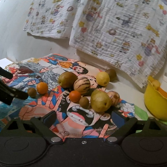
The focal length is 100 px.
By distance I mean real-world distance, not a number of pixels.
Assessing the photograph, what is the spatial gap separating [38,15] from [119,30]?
1.843ft

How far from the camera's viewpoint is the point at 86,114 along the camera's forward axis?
232 mm

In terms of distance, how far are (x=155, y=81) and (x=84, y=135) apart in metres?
0.344

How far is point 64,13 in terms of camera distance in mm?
421

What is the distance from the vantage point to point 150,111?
29.0cm

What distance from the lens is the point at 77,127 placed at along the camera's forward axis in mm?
189

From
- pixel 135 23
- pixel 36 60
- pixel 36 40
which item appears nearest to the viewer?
pixel 135 23

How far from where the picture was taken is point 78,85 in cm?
27.6

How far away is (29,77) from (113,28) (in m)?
0.398

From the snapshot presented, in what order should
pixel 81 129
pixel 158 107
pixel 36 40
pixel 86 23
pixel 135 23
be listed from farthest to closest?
pixel 36 40 → pixel 86 23 → pixel 135 23 → pixel 158 107 → pixel 81 129

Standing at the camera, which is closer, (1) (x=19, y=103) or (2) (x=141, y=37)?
(1) (x=19, y=103)

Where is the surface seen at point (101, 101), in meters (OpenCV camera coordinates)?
(0.043, 0.043, 0.223)

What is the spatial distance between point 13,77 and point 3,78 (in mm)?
45

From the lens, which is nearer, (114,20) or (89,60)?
(114,20)

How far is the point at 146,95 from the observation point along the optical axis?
1.045 feet

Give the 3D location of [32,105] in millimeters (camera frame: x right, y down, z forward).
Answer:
(-124, 51, 203)

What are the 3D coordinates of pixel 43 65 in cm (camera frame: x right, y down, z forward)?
(-18.1, -8.3, 40.1)

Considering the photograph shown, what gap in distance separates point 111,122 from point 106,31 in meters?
0.377

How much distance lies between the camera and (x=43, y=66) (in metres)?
0.389

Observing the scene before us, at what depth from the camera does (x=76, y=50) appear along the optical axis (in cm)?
49.1

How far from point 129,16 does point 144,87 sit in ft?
1.104

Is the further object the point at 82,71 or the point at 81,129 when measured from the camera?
the point at 82,71

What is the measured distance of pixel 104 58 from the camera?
1.430 ft
